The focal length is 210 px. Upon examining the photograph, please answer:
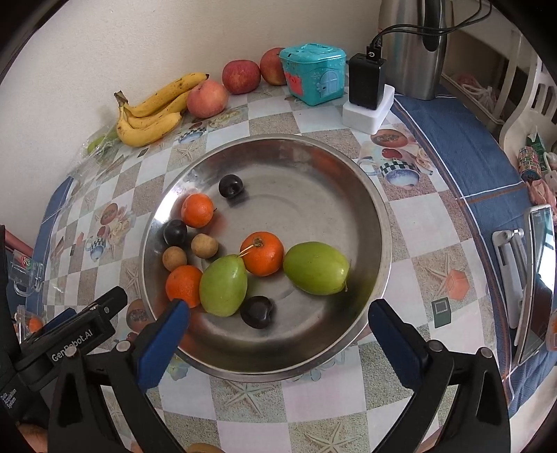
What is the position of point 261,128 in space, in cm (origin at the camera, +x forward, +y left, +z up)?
(27.2, 2.3, 15.8)

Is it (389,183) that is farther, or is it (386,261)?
(389,183)

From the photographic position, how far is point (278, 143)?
21.4cm

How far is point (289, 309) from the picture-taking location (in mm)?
174

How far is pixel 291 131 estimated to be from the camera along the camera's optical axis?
0.259 metres

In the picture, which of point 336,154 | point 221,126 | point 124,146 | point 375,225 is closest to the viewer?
point 375,225

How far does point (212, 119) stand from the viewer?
313mm

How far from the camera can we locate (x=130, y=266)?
0.228 m

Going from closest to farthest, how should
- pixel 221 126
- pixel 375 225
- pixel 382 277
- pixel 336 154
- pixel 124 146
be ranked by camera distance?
1. pixel 382 277
2. pixel 375 225
3. pixel 336 154
4. pixel 221 126
5. pixel 124 146

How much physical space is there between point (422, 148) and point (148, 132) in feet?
1.465

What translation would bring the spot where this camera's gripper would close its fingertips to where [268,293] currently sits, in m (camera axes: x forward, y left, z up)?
(0.055, 0.009, -0.011)

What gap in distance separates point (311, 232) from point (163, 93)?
393mm

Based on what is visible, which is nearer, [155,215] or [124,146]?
[155,215]

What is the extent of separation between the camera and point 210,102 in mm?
284

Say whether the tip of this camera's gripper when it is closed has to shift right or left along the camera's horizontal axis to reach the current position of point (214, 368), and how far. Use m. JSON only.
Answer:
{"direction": "left", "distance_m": 0.048}

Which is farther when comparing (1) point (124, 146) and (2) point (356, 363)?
(1) point (124, 146)

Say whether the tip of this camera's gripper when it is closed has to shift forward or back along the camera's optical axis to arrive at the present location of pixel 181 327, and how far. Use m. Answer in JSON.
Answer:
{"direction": "back", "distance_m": 0.035}

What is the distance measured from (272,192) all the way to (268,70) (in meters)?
0.263

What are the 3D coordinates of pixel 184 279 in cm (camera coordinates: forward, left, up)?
(16.9, 8.0, -3.5)

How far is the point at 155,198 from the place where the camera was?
264 mm

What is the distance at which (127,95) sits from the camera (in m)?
0.332

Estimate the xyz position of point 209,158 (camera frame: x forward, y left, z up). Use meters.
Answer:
(0.223, 0.078, 0.093)

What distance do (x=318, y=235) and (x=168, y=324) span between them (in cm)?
14.9

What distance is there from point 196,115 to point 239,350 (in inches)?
14.02

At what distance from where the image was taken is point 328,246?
0.516 feet

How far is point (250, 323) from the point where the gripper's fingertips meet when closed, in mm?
52

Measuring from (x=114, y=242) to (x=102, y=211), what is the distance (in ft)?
0.331
